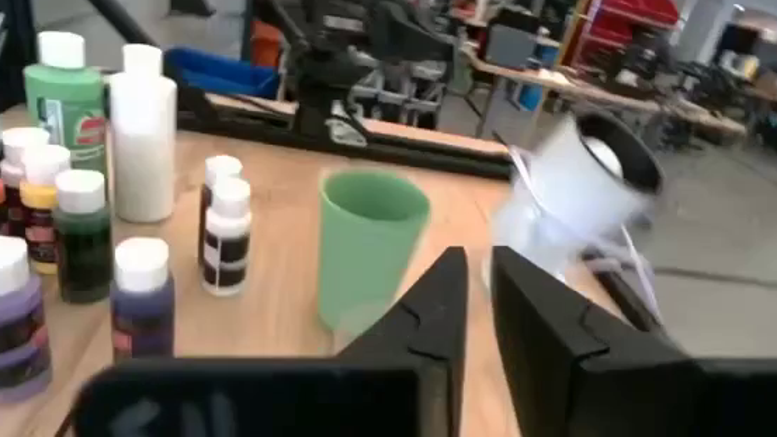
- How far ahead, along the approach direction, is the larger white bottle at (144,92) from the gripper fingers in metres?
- about 0.291 m
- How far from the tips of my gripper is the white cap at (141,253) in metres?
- about 0.238 m
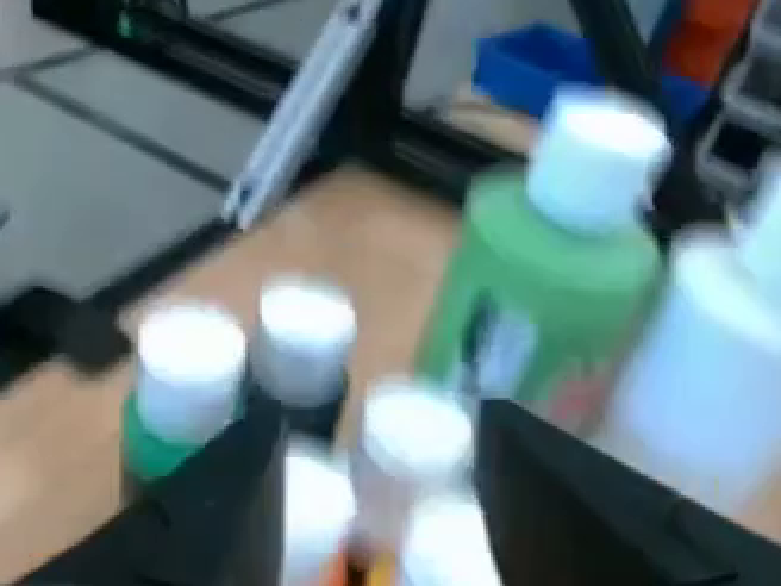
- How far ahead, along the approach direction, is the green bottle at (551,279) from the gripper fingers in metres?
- about 0.075 m
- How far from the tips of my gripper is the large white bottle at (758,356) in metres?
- about 0.113 m
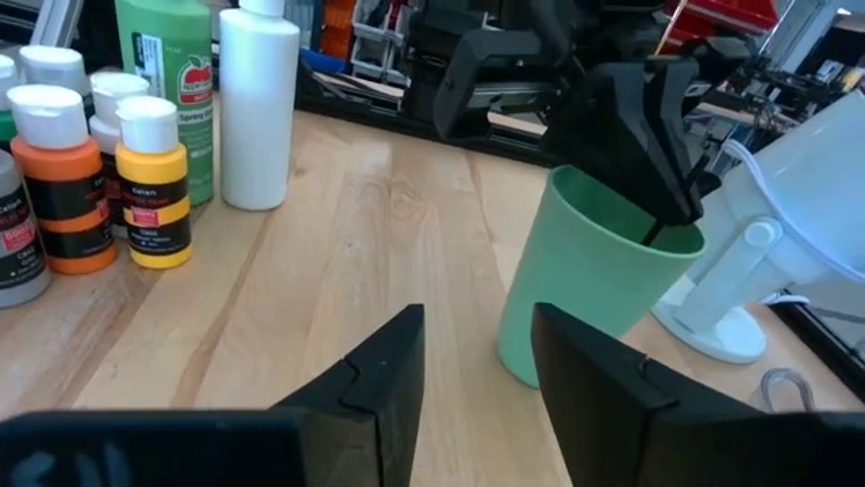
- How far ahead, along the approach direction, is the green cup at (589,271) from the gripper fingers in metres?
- about 0.095 m
